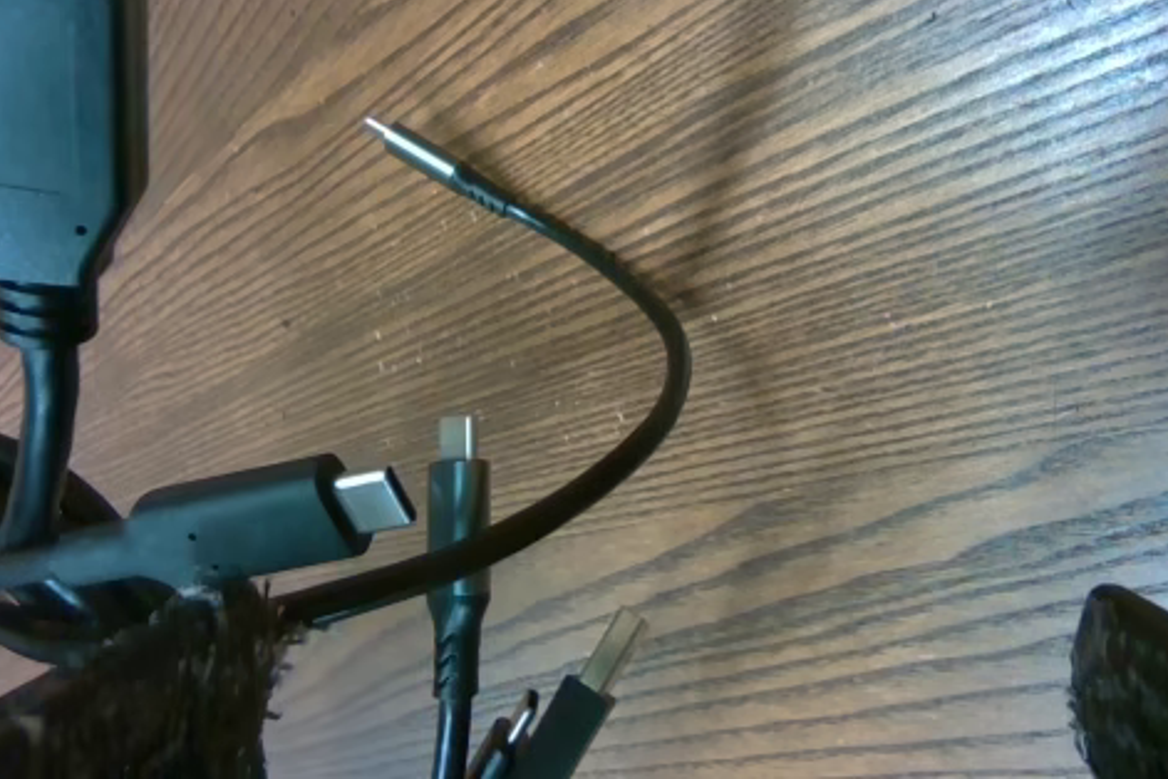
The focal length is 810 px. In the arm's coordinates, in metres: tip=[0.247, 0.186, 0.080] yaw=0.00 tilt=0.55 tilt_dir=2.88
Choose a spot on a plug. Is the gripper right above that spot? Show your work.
Plug: pixel (26, 55)
Where the gripper would land: (910, 388)
Error right in the image: about -0.095 m
Error up in the image: about 0.065 m
Image right, in the arm's axes = (cos(yaw), sin(yaw)) = (cos(0.00), sin(0.00)) = (1.000, 0.000)
Image up, in the arm's axes = (-sin(yaw), cos(yaw)) = (0.000, 1.000)
Move = error right * image right + error up * image up = -0.095 * (1.000, 0.000) + 0.065 * (0.000, 1.000) = (-0.095, 0.065) m
Goal = tip + move = (0.247, 0.186) + (-0.095, 0.065) = (0.152, 0.251) m
Length of the move = sqrt((-0.095)^2 + 0.065^2) = 0.115 m
Lined up (within 0.02 m)? 0.115 >= 0.02, so no
